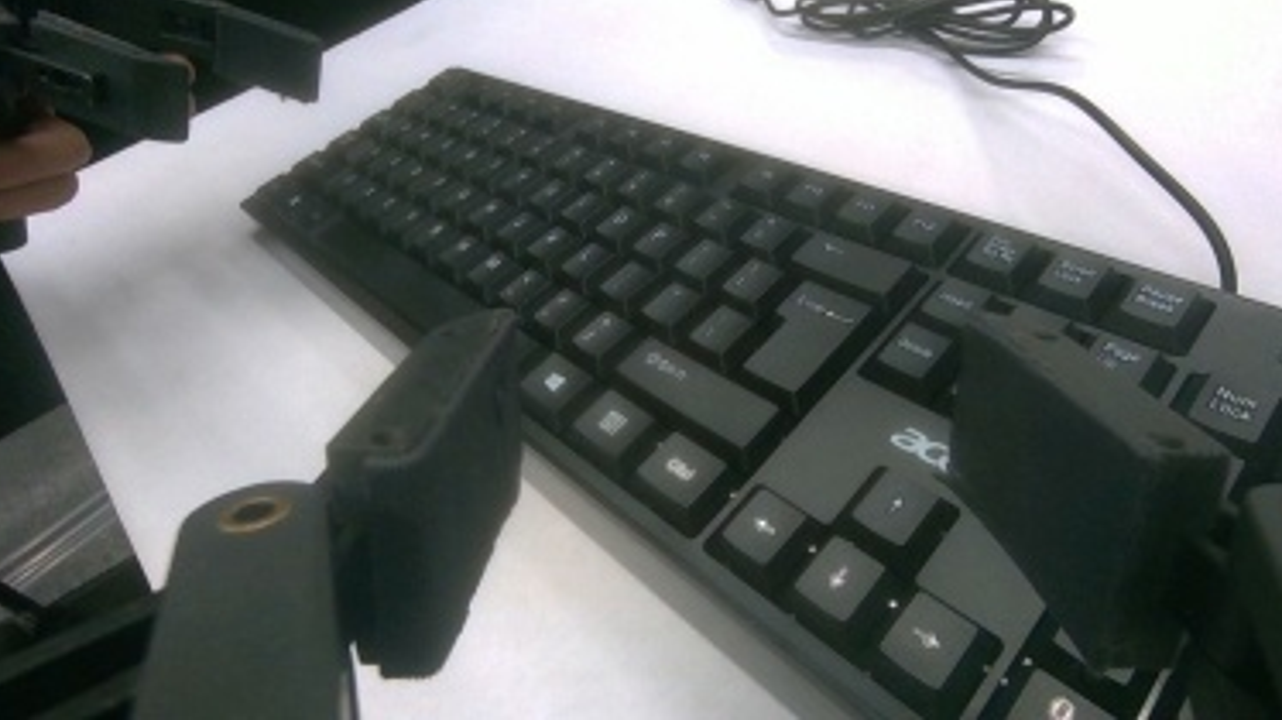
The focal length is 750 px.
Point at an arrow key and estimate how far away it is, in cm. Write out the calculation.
Location: (838, 557)
Opposite edges: (813, 628), (870, 556)
Size in pixels = √((870 - 813)² + (628 - 556)²) = 92 px
Real size ≈ 1.8 cm
Depth = focal length · real size / size in pixels = 750 · 1.8 / 92 = 14.7 cm
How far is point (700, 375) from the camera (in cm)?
18.9
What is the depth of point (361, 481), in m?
0.065
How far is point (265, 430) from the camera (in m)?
0.243
